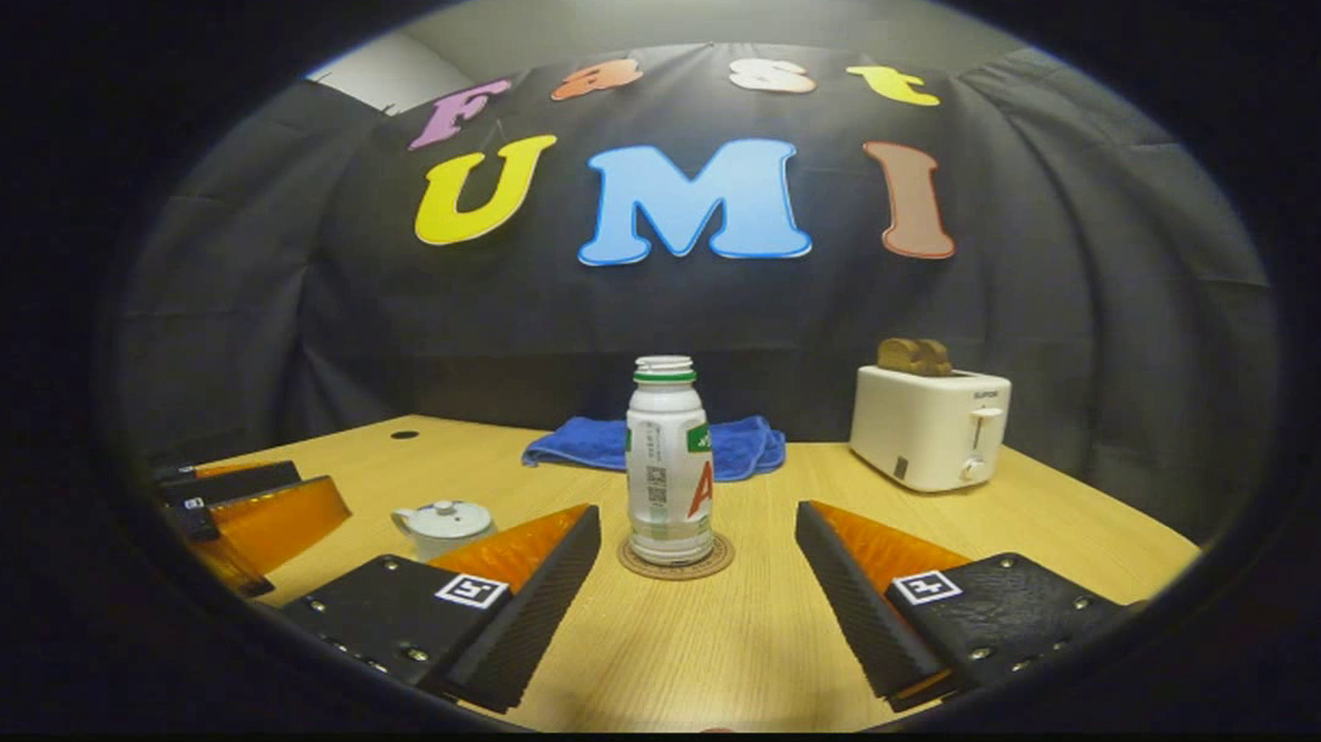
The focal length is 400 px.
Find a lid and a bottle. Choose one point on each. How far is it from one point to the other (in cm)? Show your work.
Lid: pixel (662, 369), depth: about 24.3 cm
Bottle: pixel (669, 423), depth: about 23.7 cm
Offset in the image plane: about 3.8 cm
Depth offset = 24.3 - 23.7 = 0.6 cm
Total distance = sqrt(offset in the image plane^2 + depth offset^2) = sqrt(3.8^2 + 0.6^2) = 3.8 cm
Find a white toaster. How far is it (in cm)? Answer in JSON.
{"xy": [928, 426], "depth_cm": 33.8}
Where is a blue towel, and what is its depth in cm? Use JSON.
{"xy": [587, 442], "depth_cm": 51.0}
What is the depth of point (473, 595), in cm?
7.0
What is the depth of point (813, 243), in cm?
53.5
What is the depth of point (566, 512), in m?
0.136
